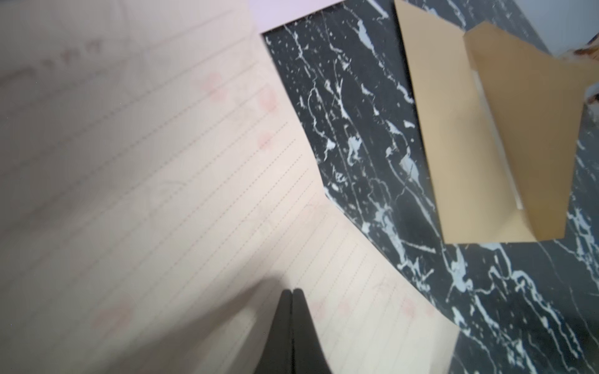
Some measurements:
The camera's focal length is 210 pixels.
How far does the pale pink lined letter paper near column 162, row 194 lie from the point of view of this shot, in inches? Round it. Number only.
3

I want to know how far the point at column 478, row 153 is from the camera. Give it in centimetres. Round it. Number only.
17

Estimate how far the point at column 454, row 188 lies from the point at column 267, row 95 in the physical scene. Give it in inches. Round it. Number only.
5

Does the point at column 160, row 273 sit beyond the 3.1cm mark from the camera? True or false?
true

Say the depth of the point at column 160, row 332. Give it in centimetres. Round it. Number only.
7

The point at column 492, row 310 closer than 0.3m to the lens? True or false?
true

